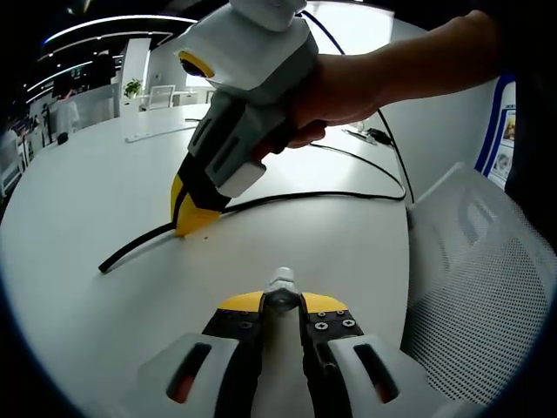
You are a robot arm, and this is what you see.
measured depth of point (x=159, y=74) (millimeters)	3852
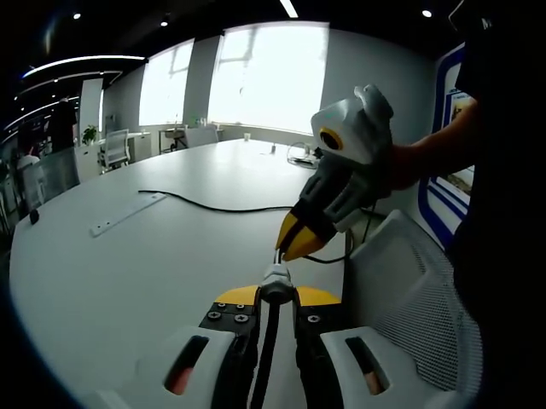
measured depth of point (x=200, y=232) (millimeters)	404
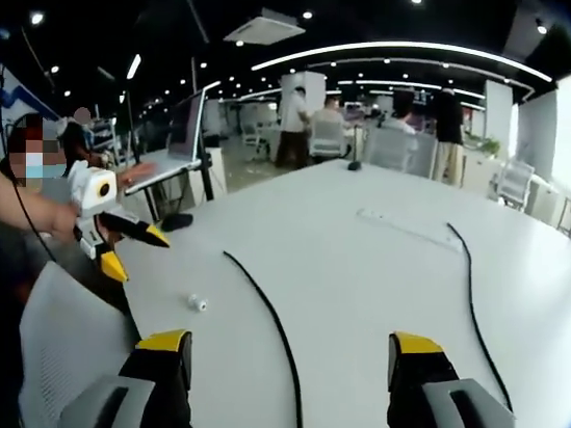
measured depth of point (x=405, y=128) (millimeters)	2011
